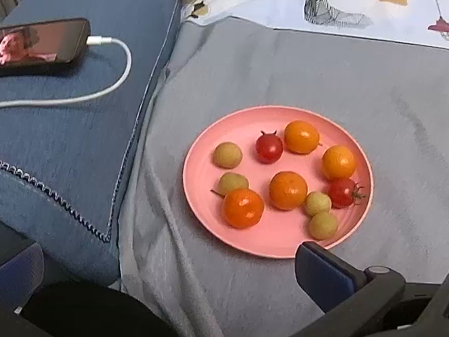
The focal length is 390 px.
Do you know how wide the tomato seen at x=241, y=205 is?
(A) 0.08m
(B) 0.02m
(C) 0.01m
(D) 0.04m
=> (D)
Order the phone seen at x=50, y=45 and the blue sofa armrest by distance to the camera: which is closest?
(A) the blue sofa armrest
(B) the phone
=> (A)
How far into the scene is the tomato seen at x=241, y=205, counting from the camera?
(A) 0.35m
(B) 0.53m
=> (A)
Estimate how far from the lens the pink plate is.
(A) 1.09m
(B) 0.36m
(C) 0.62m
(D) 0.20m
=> (B)
